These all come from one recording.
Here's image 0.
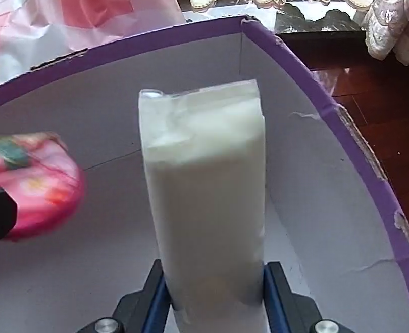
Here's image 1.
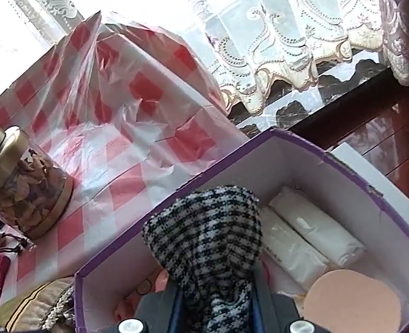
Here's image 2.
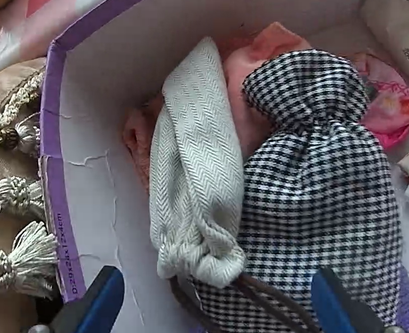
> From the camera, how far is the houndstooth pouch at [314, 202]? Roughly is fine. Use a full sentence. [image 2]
The distance between the lens and the houndstooth pouch at [314, 202] is 122 millimeters.
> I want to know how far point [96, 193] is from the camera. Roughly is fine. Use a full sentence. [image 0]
The distance from the camera to point [96, 193] comes out to 234 millimeters.
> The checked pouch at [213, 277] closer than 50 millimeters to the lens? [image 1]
Nope.
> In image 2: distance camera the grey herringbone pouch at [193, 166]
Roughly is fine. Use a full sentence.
Seen from the camera, the grey herringbone pouch at [193, 166] lies at a depth of 133 millimeters.
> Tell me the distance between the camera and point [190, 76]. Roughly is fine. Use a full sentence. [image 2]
The z-distance from the camera to point [190, 76] is 163 millimeters.
